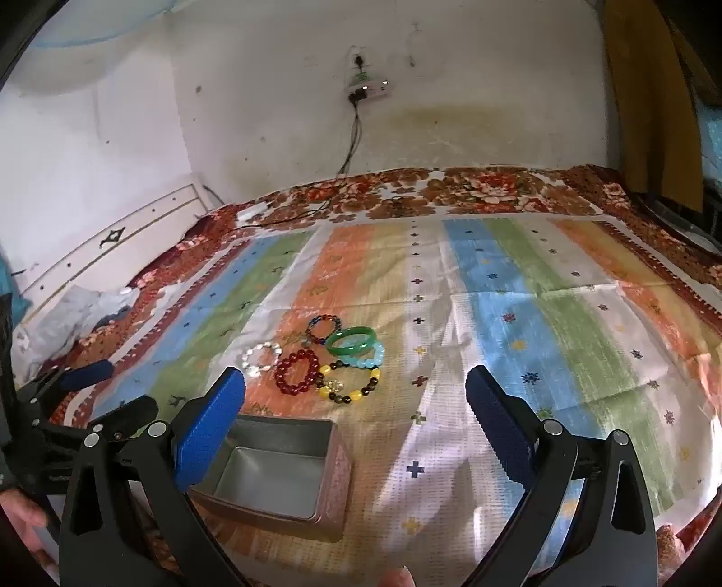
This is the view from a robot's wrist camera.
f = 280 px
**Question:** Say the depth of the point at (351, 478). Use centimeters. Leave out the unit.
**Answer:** 21.9

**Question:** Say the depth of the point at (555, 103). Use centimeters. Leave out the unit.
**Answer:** 72.4

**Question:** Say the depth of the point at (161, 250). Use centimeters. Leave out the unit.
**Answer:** 95.3

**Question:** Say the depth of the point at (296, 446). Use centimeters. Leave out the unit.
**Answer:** 23.7

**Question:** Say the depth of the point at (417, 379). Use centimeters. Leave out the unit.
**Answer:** 31.2

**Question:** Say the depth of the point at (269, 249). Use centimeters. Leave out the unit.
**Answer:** 77.6

